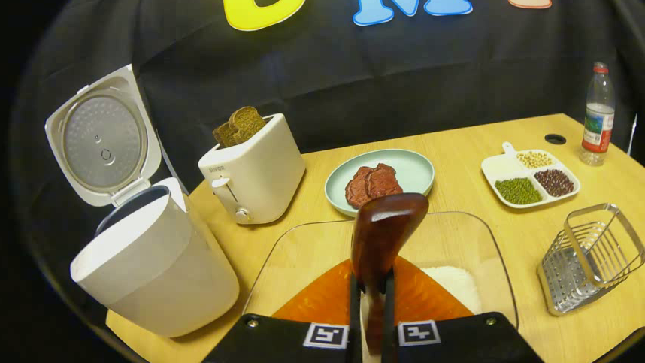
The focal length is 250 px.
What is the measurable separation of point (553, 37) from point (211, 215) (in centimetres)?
112.1

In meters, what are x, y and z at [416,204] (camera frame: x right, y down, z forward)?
(0.033, 0.010, 0.080)

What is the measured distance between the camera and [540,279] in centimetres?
16.9

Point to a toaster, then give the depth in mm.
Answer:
(256, 176), 395 mm

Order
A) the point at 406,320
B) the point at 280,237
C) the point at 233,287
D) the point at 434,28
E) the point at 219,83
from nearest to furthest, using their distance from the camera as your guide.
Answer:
the point at 406,320 → the point at 233,287 → the point at 280,237 → the point at 434,28 → the point at 219,83

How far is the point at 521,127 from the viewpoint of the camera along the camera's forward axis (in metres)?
0.43

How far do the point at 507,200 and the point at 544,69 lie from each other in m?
0.58

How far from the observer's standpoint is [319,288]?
10.7cm

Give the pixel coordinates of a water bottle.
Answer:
(598, 116)

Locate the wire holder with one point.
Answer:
(590,255)

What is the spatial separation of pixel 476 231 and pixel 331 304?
26.8cm

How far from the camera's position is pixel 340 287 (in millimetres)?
106

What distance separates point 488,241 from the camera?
0.817ft

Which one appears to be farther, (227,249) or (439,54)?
(439,54)

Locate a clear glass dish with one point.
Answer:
(489,243)

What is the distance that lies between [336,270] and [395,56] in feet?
2.08

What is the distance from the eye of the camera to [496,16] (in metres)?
0.38

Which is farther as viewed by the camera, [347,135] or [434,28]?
[347,135]

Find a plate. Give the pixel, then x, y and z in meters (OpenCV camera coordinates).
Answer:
(413, 172), at (0.167, -0.017, 0.428)

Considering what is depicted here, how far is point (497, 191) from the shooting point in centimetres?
29.8

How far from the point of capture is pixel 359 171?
474mm

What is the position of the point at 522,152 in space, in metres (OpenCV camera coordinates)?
(0.373, -0.053, 0.342)

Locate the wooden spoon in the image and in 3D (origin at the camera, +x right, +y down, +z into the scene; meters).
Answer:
(380, 239), at (0.020, 0.025, 0.086)
